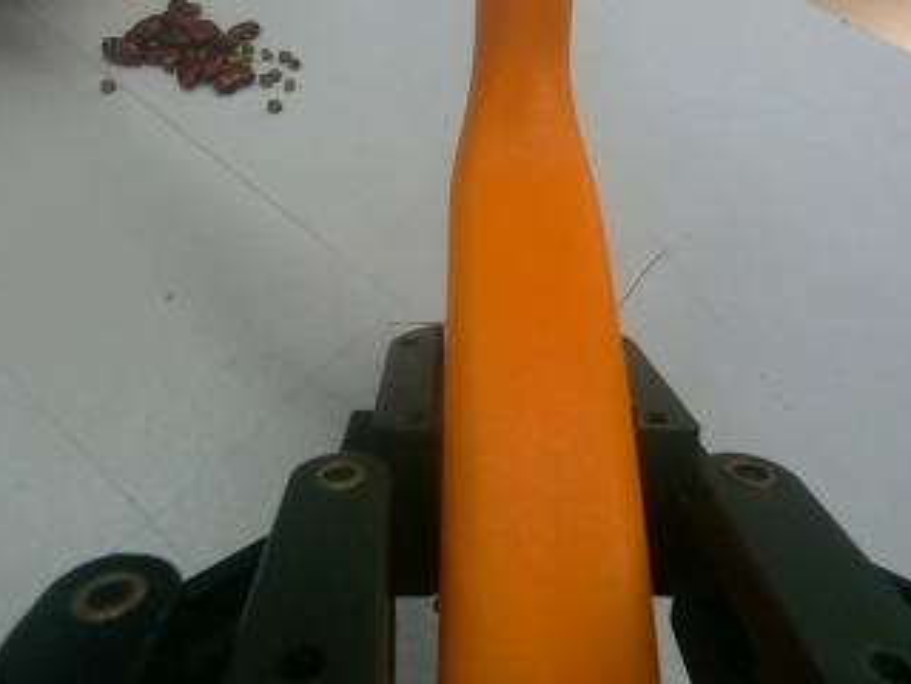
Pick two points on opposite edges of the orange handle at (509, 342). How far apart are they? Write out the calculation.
Real size ≈ 2.2 cm
Edge pixels: (448, 342), (619, 342)
Apparent size = 619 - 448 = 171 px
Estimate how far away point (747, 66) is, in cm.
29.0
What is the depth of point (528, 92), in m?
0.099
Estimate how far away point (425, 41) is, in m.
0.266
